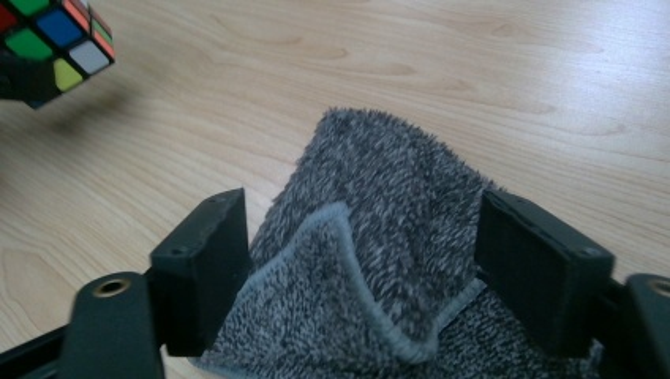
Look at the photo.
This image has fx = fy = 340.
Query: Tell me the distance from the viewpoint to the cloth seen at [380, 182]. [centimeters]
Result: approximately 13.5cm
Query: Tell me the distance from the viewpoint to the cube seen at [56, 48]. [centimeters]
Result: approximately 18.9cm
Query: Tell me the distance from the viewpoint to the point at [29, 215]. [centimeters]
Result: approximately 20.9cm
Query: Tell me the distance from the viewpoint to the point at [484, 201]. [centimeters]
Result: approximately 9.4cm
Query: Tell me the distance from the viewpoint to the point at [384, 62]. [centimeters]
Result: approximately 23.0cm
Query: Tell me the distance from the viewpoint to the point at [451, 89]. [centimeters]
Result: approximately 20.8cm
